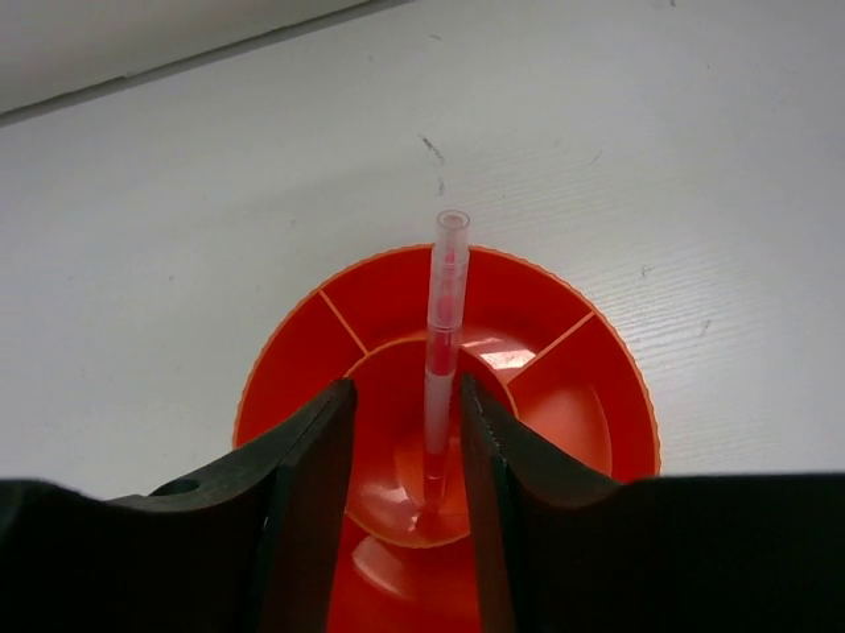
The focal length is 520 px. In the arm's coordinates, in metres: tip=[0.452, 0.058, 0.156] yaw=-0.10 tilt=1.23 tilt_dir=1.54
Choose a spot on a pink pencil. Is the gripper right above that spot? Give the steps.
Pink pencil: at (444, 356)
Going straight down, the gripper lands at: (462, 441)
Gap right in the image: about 0.011 m, ignoring height (the point only appears left of the landing spot because of the viewpoint)
Gap up in the image: about 0.007 m
Image right, in the arm's axes = (cos(yaw), sin(yaw)) = (cos(-0.10), sin(-0.10)) = (0.995, -0.100)
Image up, in the arm's axes = (-sin(yaw), cos(yaw)) = (0.100, 0.995)
Move = gap right * image right + gap up * image up = 0.011 * (0.995, -0.100) + 0.007 * (0.100, 0.995) = (0.012, 0.006) m
Target = tip + move = (0.452, 0.058) + (0.012, 0.006) = (0.464, 0.064) m
Length of the move = sqrt(0.012^2 + 0.006^2) = 0.013 m
Lined up (within 0.02 m)? 0.013 < 0.02, so yes
